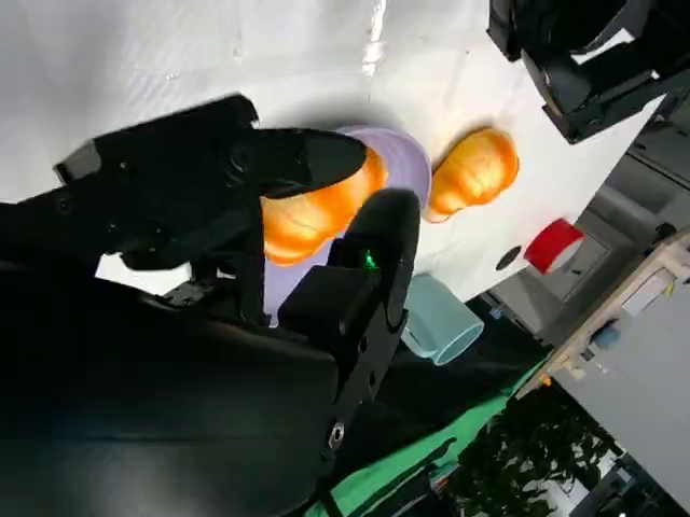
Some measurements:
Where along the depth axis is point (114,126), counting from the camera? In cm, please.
The camera is 19.9 centimetres from point (114,126).
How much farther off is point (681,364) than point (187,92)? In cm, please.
171.2 centimetres behind.
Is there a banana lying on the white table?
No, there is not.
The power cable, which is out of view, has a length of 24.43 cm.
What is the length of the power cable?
24.43 cm.
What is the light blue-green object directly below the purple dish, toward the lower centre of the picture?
A mug.
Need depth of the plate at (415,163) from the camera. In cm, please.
About 32.5 centimetres from the camera.
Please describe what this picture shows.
A black robotic gripper is positioned over a croissant-like bread item on a purple plate, with another such item, a light blue-green mug and a red roll on or near a white surface.
